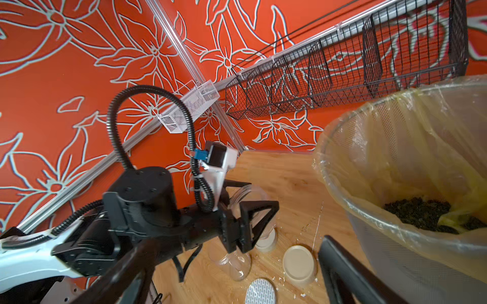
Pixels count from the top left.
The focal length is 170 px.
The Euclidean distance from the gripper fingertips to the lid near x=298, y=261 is 439 mm.
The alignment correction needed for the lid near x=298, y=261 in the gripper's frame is 153 mm to the right and 353 mm down.
